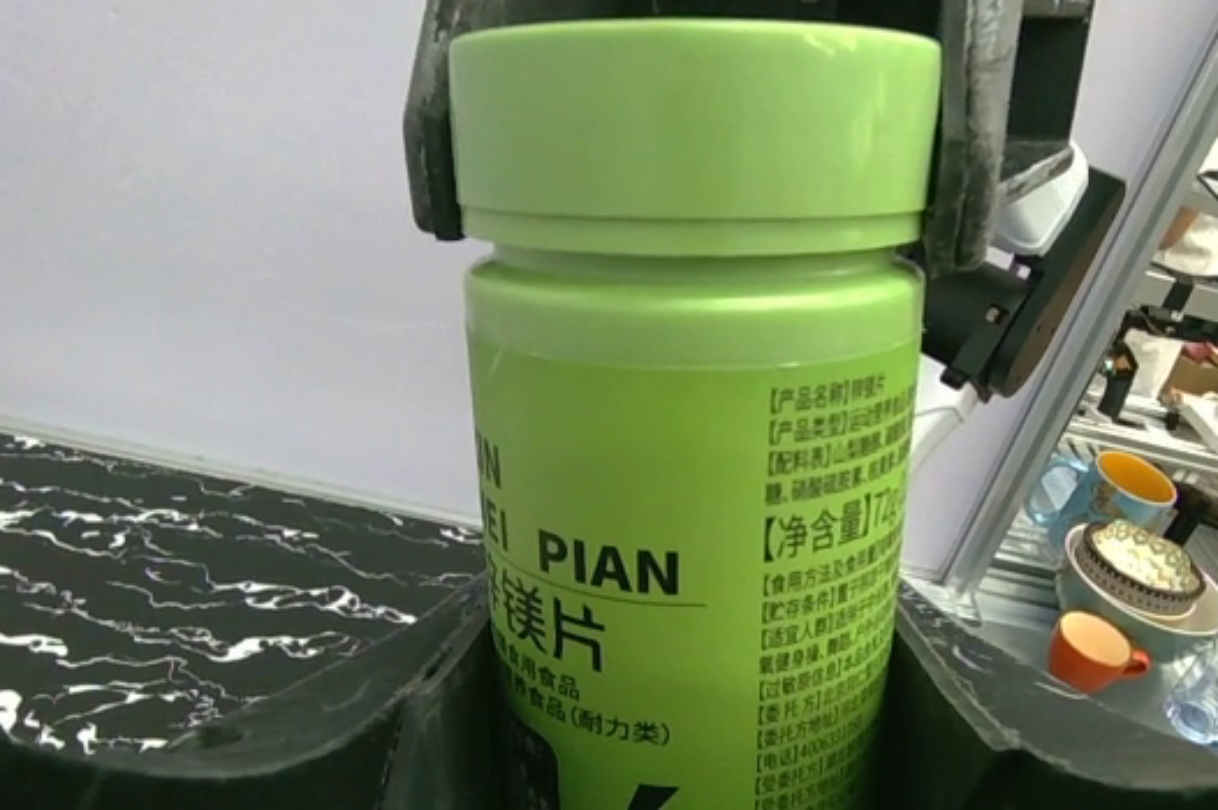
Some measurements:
the green lid how wide
Answer:
0.7 inches
Looking at this photo, what's the depth of the green bottle?
Answer:
2.9 inches
Okay, and how long is the green lid?
Answer:
1.8 inches
Next, the distance between the green lid at (644, 135) and the green bottle at (691, 193).
Answer:
0.2 inches
